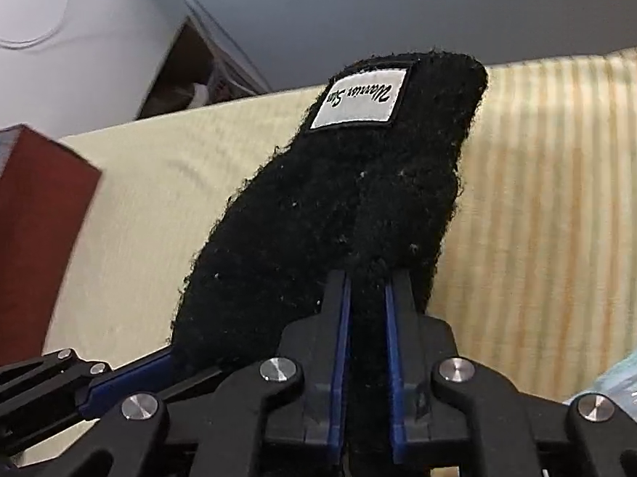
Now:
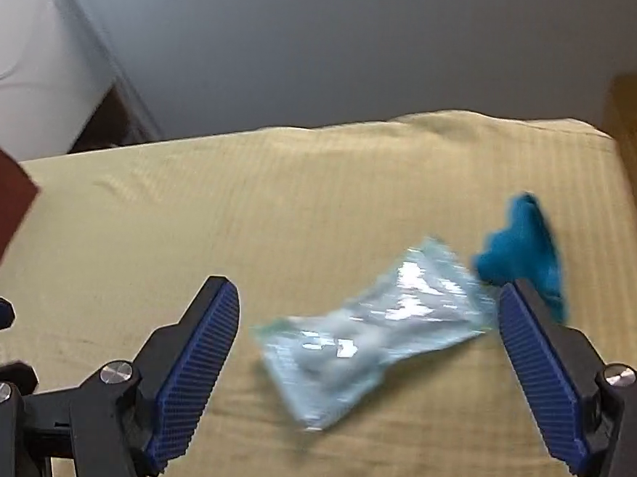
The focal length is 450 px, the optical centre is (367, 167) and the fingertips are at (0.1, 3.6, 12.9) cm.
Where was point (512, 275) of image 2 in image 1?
out of view
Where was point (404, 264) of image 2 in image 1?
out of view
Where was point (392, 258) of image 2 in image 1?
out of view
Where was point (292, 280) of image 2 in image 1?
[508, 342]
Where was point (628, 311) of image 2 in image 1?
out of view
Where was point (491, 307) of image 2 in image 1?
out of view
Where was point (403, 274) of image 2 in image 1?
out of view
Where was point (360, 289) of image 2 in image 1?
[617, 359]
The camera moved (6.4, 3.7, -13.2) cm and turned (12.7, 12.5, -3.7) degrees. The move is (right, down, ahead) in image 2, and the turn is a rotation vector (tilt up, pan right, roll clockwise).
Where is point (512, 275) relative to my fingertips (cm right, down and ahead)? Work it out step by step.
In image 1: out of view, so can't triangulate
Depth ≈ 23.0 cm
Right of the camera ≈ 7.8 cm
Down from the camera ≈ 5.9 cm
Offset = (right, down, depth) - fingertips = (7.8, 5.9, 23.0) - (0.1, 3.6, 12.9) = (7.7, 2.3, 10.1) cm
Between the fingers? no
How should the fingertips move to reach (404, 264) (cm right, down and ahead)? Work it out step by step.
In image 1: out of view, so can't triangulate
Depth ≈ 26.6 cm
Right of the camera ≈ 2.3 cm
Down from the camera ≈ 5.9 cm
Offset = (right, down, depth) - fingertips = (2.3, 5.9, 26.6) - (0.1, 3.6, 12.9) = (2.2, 2.3, 13.7) cm
Between the fingers? no
